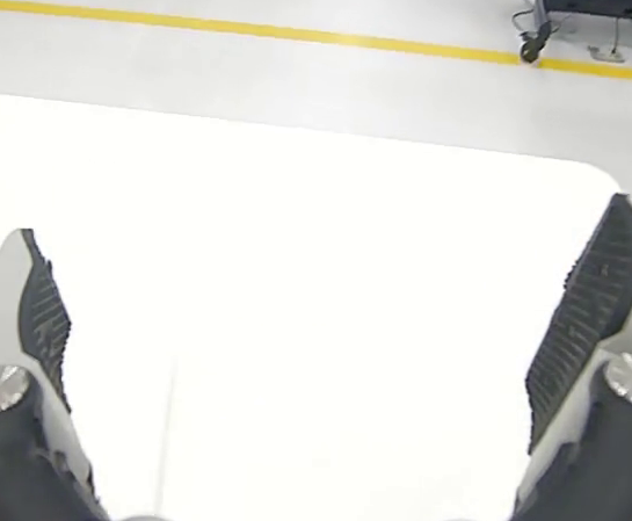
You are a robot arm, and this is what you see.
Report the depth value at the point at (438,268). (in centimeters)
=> Its depth is about 39.3 cm.
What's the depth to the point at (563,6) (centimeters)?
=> Estimated at 204.9 cm.
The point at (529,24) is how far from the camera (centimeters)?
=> 226.0 cm, roughly.
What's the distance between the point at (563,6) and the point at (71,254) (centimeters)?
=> Around 223.1 cm.
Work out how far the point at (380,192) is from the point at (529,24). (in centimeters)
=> ~221.5 cm
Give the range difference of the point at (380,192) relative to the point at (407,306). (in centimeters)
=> The point at (380,192) is farther by 6.7 cm.
